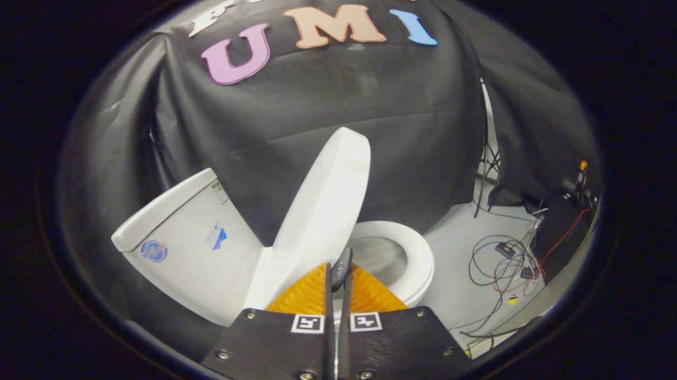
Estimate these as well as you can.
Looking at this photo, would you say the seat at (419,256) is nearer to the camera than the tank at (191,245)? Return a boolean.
False

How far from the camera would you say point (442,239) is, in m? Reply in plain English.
In camera coordinates, point (442,239) has a depth of 0.863 metres.

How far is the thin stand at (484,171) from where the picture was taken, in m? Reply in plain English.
The thin stand at (484,171) is at a depth of 0.811 metres.

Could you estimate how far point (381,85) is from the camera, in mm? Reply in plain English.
Seen from the camera, point (381,85) lies at a depth of 540 millimetres.

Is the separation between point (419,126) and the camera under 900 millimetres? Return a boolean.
True

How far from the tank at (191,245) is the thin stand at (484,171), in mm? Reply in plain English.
The real-world distance between the thin stand at (484,171) and the tank at (191,245) is approximately 1270 millimetres.

